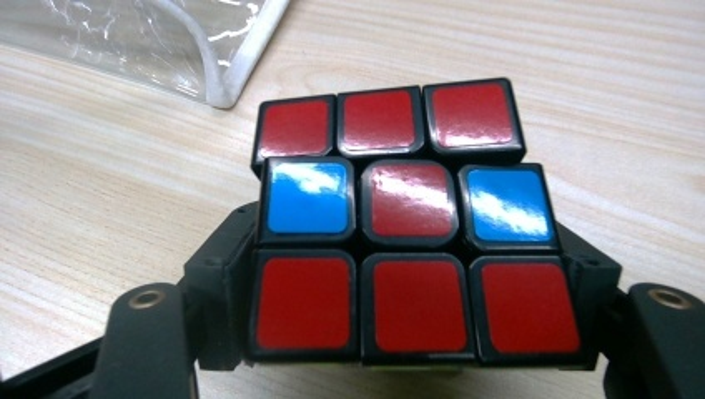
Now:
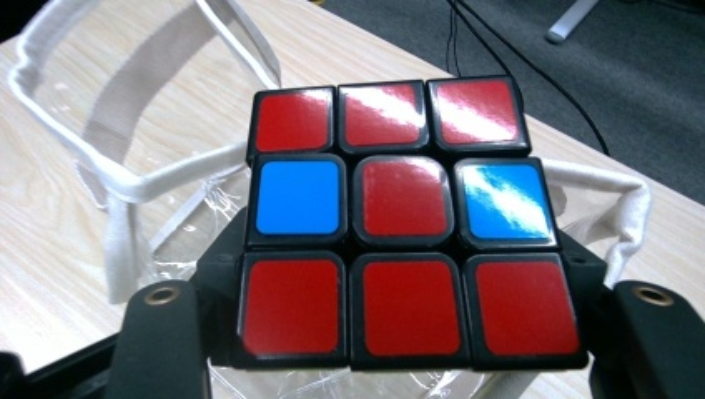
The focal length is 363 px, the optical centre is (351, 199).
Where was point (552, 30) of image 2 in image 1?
out of view
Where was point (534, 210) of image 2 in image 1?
moved
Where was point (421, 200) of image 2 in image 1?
moved
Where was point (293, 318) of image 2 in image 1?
moved
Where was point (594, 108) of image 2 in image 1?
out of view
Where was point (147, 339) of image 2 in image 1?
on the gripper
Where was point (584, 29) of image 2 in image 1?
out of view
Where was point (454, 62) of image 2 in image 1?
out of view
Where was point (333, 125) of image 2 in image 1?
moved
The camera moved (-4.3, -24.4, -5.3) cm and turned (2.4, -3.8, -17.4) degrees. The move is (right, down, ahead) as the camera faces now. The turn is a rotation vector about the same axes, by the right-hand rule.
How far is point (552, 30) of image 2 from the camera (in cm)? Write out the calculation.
In image 1: out of view, so can't triangulate
Depth ~ 137.5 cm
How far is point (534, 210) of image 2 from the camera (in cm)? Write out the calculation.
In image 1: it moved, so can't triangulate
Depth ~ 7.5 cm
